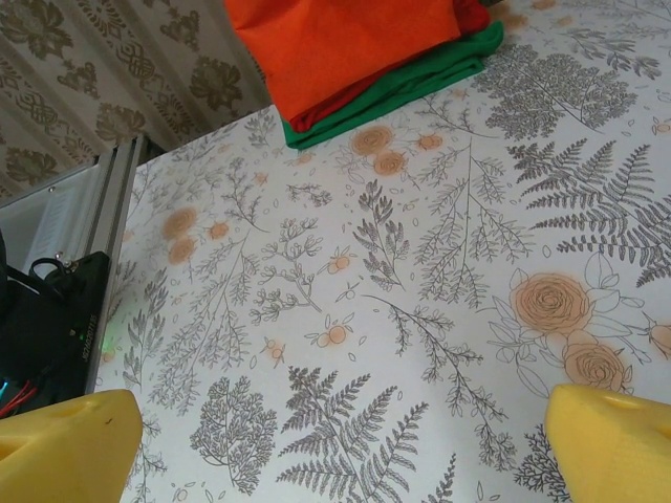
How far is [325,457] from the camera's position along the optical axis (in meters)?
0.223

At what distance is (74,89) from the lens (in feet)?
1.627

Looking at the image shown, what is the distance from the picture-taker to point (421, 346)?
0.244m

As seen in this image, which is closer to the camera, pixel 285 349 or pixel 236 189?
pixel 285 349

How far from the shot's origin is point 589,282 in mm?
233

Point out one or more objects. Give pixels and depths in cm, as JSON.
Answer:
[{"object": "table", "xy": [419, 314], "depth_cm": 25.6}, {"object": "red t-shirt", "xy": [477, 17], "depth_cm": 37.2}, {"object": "dark green t-shirt", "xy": [398, 89], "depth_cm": 39.0}]

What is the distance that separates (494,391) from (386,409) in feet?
0.193

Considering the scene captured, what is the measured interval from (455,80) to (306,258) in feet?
0.745

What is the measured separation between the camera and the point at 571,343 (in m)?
0.217

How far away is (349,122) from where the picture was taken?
0.395 meters

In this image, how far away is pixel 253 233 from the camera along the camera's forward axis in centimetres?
35.5

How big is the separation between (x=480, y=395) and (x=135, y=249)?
33.9 cm

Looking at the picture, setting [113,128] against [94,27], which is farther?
[113,128]

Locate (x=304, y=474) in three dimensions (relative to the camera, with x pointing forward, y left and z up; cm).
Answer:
(22.2, 1.9, -12.2)

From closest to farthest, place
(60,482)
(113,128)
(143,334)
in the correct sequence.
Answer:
1. (60,482)
2. (143,334)
3. (113,128)

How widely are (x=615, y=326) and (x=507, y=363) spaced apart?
5.9 centimetres

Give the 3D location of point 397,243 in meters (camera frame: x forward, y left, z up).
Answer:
(0.296, -0.043, 0.005)

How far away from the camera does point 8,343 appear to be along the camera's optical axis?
0.291m
